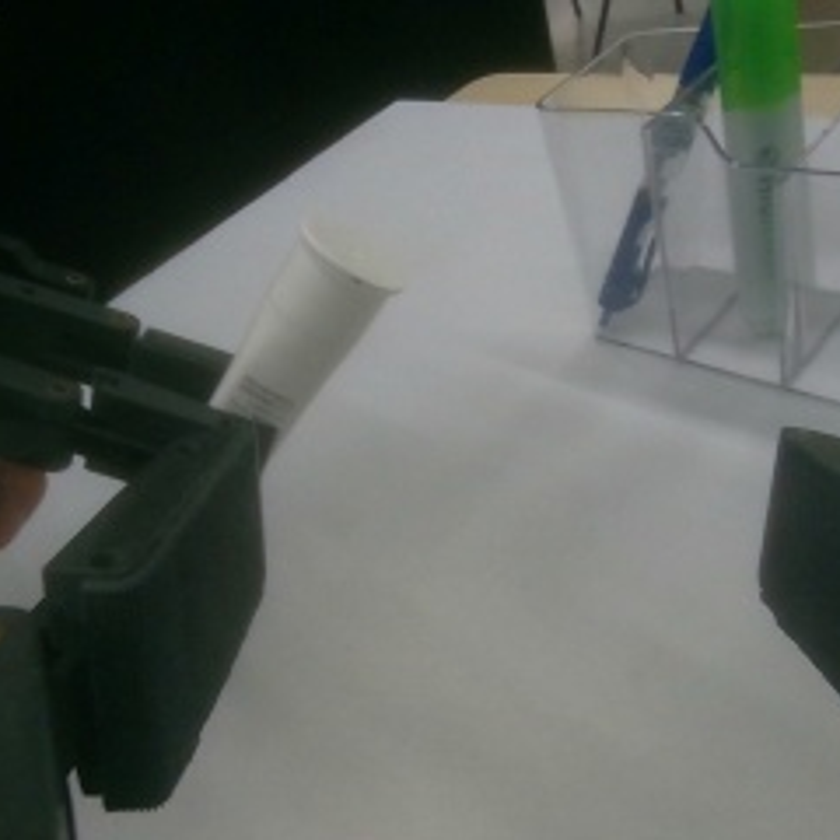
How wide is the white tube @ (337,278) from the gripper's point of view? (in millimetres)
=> 22
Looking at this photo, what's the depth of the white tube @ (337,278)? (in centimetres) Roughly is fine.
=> 16
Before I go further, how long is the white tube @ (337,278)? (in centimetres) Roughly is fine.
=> 5
